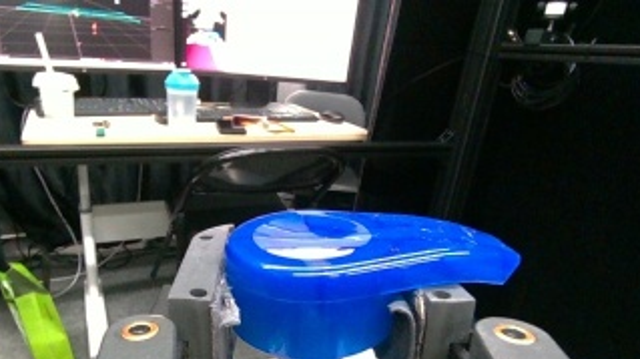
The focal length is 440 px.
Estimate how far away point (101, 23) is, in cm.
130.6
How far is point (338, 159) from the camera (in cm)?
109.5
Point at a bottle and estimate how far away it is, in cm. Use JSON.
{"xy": [181, 81], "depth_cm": 113.0}
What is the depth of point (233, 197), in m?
1.395
